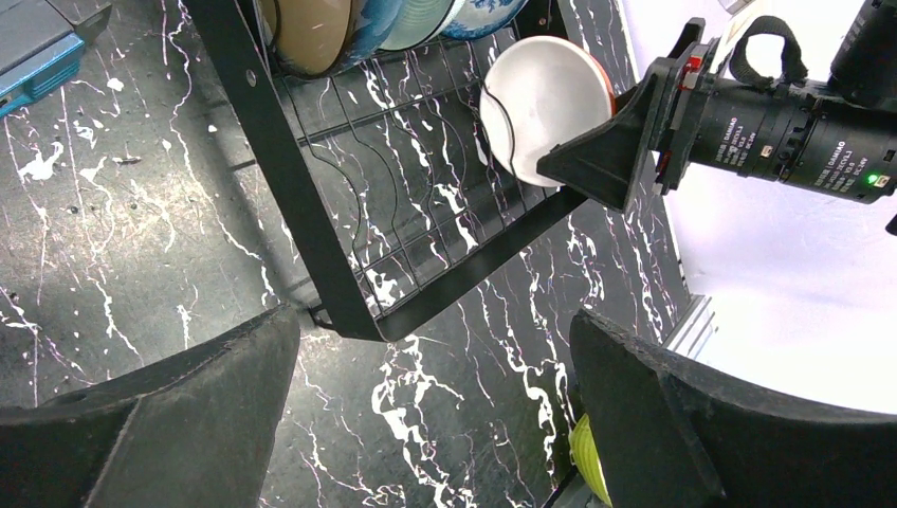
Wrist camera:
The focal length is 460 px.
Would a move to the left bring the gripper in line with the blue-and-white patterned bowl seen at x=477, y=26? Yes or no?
no

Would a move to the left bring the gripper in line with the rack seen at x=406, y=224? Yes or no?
yes

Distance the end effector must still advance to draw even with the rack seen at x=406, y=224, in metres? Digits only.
0.164

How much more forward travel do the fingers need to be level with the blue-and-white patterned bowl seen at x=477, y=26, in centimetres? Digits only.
26.8

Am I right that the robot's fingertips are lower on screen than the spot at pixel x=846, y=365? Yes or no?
no

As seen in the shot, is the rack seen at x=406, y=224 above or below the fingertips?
above

